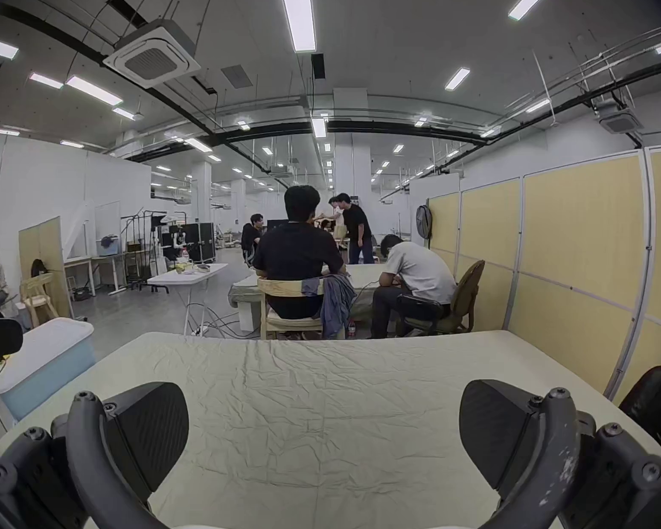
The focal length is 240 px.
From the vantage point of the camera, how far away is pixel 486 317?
170.0 centimetres

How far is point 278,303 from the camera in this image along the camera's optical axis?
147.0cm

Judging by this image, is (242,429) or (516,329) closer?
(242,429)

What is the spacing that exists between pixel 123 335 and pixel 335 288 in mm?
2460

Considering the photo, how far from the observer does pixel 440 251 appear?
2.78 meters

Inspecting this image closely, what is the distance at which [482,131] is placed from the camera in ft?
20.51

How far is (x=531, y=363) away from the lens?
71.8 centimetres

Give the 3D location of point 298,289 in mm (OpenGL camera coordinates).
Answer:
(-178, -139, -1336)

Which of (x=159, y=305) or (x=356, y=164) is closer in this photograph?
(x=159, y=305)

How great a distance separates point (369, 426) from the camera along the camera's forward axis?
0.56 meters

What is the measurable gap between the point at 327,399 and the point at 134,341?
102.4cm

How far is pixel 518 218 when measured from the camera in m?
1.35

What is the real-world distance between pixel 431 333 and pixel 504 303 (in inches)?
25.59

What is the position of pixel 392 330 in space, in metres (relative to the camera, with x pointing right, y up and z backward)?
(0.520, -0.548, -1.928)

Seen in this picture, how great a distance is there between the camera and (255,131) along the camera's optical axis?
5729mm

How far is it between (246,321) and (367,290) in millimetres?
1216

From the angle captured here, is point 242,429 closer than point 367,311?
Yes

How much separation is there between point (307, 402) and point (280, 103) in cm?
694.2

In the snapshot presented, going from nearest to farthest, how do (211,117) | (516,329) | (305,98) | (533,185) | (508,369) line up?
(508,369) → (533,185) → (516,329) → (305,98) → (211,117)

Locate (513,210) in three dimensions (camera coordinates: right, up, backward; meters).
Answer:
(1.327, 0.391, -1.404)

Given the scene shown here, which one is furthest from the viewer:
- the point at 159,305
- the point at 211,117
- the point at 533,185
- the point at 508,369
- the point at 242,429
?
the point at 211,117

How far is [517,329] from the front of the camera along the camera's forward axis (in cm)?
129.9

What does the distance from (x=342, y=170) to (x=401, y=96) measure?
325.9cm
